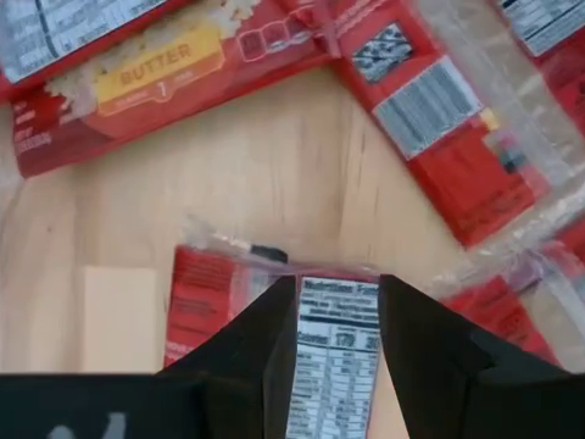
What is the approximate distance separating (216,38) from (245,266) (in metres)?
0.099

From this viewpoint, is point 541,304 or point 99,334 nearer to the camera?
point 541,304

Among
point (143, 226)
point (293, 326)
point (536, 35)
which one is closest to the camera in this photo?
point (293, 326)

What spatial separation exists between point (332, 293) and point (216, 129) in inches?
3.78

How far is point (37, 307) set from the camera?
212 mm

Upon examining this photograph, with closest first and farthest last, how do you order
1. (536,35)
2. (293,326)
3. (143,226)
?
(293,326) < (536,35) < (143,226)

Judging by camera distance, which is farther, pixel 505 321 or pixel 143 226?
pixel 143 226

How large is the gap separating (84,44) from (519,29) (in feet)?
0.607

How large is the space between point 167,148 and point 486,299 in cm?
16.5

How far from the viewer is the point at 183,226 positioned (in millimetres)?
199

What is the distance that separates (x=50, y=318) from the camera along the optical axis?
211 mm

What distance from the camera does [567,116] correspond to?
6.33 inches

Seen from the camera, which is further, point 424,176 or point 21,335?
point 21,335

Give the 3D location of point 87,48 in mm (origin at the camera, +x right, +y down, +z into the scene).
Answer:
(-89, -74, 174)

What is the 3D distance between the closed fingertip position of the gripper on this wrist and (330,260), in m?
0.079

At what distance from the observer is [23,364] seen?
0.214 meters

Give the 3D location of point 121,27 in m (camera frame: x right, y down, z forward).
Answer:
(-0.073, -0.082, 0.171)

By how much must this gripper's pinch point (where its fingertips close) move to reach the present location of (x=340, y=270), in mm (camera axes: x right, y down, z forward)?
(9, 4, 76)

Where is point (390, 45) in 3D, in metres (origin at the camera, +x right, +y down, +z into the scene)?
(0.043, -0.075, 0.171)

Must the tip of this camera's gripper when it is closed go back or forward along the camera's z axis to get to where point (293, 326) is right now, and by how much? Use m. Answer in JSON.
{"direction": "back", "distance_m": 0.022}

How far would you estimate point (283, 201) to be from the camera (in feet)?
0.626

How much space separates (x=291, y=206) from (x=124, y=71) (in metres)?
0.096

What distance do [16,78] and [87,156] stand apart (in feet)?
0.145

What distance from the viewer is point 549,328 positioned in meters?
0.164

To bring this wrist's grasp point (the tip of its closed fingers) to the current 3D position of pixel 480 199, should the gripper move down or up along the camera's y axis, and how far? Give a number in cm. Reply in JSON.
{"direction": "up", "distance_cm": 2.8}

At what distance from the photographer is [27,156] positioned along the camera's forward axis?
186 mm

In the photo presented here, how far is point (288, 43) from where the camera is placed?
164 millimetres
